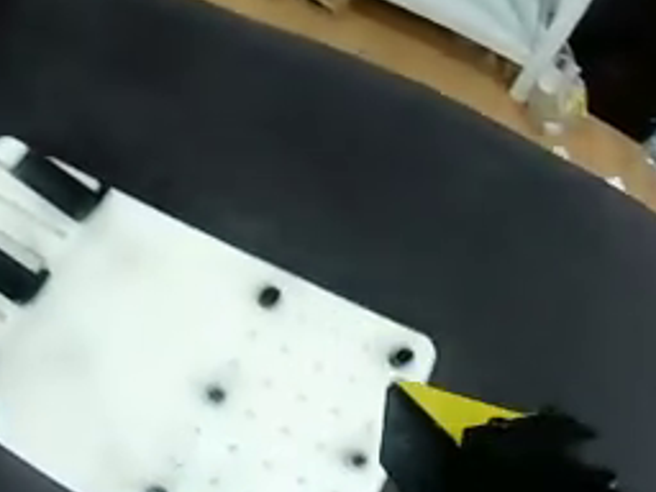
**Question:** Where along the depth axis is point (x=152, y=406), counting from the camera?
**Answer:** I'd estimate 25.6 cm.

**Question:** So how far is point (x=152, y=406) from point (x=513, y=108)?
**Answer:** Straight line: 138.7 cm.

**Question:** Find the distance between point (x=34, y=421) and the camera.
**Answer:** Roughly 23.8 cm.

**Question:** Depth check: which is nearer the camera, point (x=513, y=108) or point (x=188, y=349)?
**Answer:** It's point (x=188, y=349).

